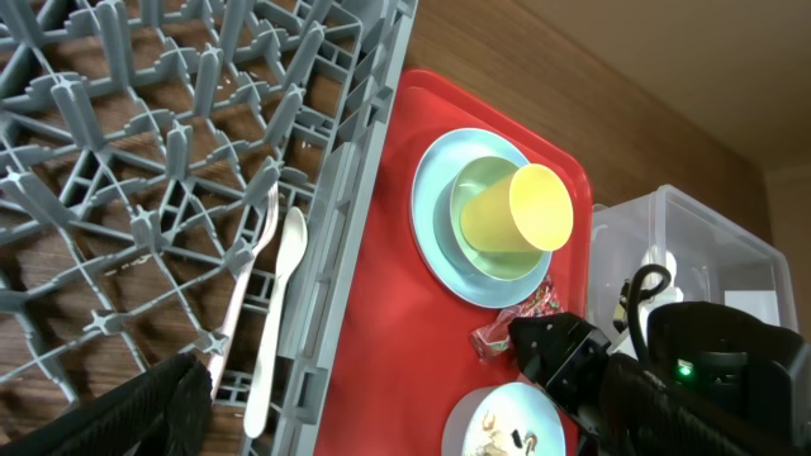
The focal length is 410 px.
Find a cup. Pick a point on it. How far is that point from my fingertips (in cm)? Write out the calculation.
Where the fingertips would meet: at (401, 374), depth: about 9.5 cm
Cup: at (516, 219), depth: about 33.5 cm
Ahead = object depth - fingertip depth = 33.5 - 9.5 = 24.0 cm
Right of the fingertips: about 9.1 cm
Down from the fingertips: about -4.2 cm
Total distance = sqrt(ahead^2 + right^2 + down^2) = sqrt(24.0^2 + 9.1^2 + (-4.2)^2) = 26.0 cm
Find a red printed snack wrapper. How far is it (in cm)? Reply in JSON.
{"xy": [541, 304], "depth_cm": 44.5}
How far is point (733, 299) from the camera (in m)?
0.61
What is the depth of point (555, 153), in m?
0.50
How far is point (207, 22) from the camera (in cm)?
31.8
